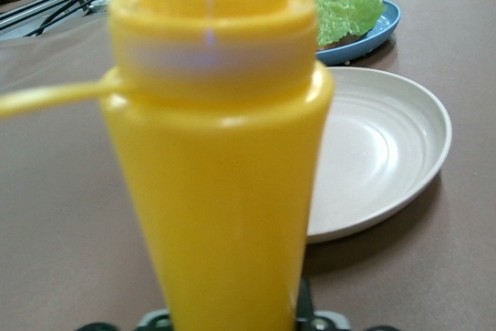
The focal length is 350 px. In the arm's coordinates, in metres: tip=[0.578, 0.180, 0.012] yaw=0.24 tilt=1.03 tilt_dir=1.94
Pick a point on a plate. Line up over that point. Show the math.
Plate: at (374, 35)
Going straight down, the gripper lands at: (260, 314)
Error right in the image ≈ 0.117 m
Error up in the image ≈ 0.268 m
Image right, in the arm's axes = (cos(yaw), sin(yaw)) = (cos(0.24), sin(0.24)) = (0.971, 0.238)
Image up, in the arm's axes = (-sin(yaw), cos(yaw)) = (-0.238, 0.971)
Move = error right · image right + error up · image up = 0.117 · (0.971, 0.238) + 0.268 · (-0.238, 0.971) = (0.050, 0.288) m
Goal = tip + move = (0.578, 0.180) + (0.050, 0.288) = (0.628, 0.468) m
Distance to move = √(0.050² + 0.288²) = 0.292 m
Lined up before moving (within 0.02 m)? 0.292 ≥ 0.02, so no
